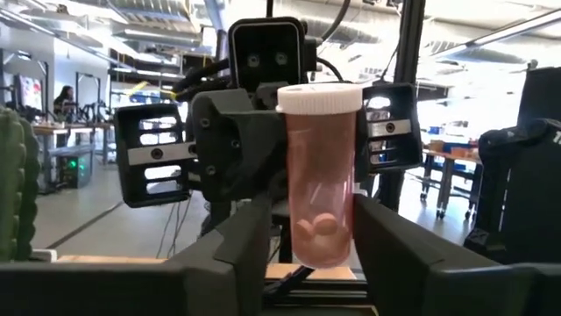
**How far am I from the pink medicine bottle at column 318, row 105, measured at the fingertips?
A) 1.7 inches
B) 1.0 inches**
A

